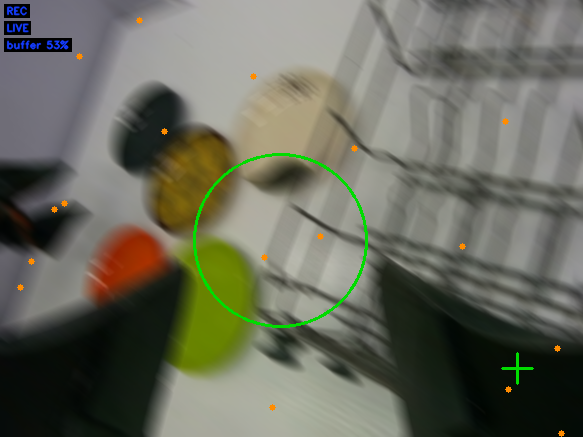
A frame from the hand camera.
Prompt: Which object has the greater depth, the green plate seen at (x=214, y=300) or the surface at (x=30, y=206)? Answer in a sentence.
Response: The surface at (x=30, y=206) lies farther out.

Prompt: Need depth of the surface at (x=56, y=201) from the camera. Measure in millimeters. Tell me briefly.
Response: About 702 mm from the camera.

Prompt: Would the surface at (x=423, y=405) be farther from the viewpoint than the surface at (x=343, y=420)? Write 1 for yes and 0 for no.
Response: 0

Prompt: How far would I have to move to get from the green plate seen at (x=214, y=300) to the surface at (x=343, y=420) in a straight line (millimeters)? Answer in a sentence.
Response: I get 186 mm.

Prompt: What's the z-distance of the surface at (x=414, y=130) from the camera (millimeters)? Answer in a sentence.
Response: It's roughly 341 mm from the lens.

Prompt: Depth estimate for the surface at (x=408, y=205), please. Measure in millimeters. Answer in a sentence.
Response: I'd estimate 324 mm.

